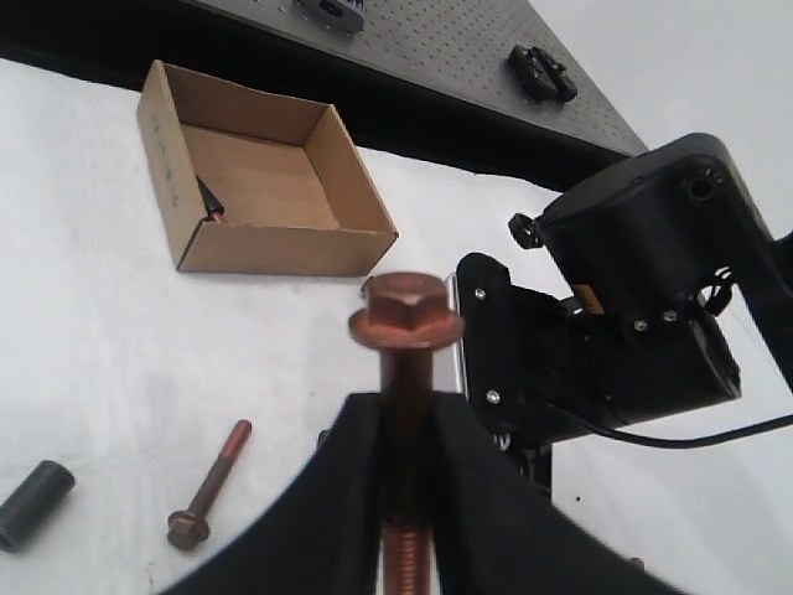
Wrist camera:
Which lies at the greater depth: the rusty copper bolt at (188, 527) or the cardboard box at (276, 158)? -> The cardboard box, I'd say.
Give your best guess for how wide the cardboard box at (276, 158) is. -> I'd estimate 156 mm.
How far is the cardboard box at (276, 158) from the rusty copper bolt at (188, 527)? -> They're about 314 mm apart.
